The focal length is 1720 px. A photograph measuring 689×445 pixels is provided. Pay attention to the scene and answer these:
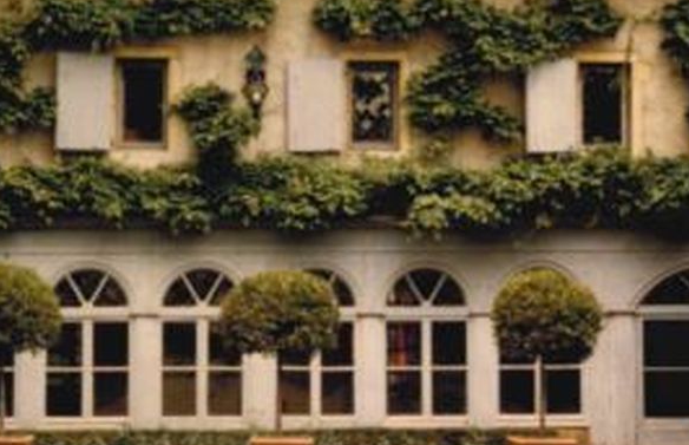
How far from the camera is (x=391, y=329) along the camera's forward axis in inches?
962

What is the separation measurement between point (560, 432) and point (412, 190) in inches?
154

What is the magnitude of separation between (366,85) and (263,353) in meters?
5.90

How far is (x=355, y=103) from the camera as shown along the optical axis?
80.8 feet

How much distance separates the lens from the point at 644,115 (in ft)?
81.1

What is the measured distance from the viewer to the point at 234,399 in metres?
24.2

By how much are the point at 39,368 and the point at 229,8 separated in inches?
224

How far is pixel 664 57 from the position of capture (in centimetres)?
2479

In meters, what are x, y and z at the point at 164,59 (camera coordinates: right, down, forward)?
(-2.55, -2.31, 24.35)

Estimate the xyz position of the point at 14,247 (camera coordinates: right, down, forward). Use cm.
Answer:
(-462, 35, 2391)

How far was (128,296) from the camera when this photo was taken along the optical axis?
23996 mm

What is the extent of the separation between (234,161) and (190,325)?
2396 mm

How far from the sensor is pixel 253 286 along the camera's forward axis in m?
20.1

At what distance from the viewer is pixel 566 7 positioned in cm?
2456

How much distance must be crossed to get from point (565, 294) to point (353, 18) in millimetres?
6195

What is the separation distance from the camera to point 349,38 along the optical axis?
79.9ft

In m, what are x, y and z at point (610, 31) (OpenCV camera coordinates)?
(3.74, -2.70, 24.59)

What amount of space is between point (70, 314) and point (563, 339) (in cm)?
760
